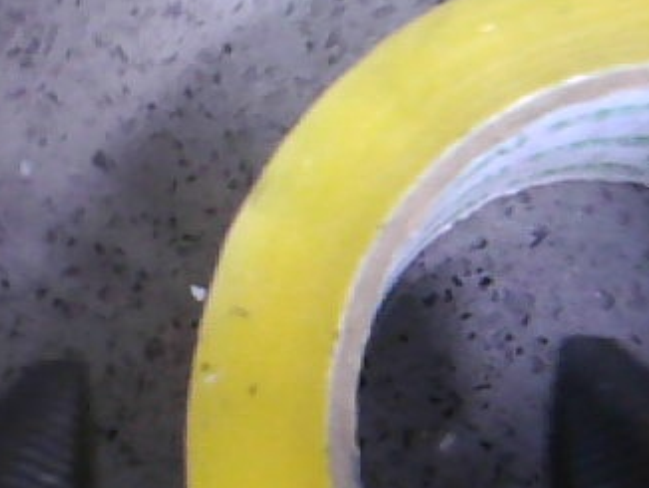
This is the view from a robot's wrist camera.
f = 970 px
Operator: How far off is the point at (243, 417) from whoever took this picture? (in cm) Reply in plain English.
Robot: Along the camera's viewing axis, the point at (243, 417) is 10.7 cm out.
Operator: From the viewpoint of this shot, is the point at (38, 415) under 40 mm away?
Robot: No
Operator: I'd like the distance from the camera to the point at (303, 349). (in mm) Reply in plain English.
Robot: From where the picture was taken, the point at (303, 349) is about 108 mm away.
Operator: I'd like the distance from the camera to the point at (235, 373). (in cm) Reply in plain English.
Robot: The estimated depth of the point at (235, 373) from the camera is 10.8 cm.
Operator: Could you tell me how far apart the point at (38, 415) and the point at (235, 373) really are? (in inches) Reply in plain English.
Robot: Measured in 3D, the distance from the point at (38, 415) to the point at (235, 373) is 0.8 in.
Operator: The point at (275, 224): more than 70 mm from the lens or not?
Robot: Yes
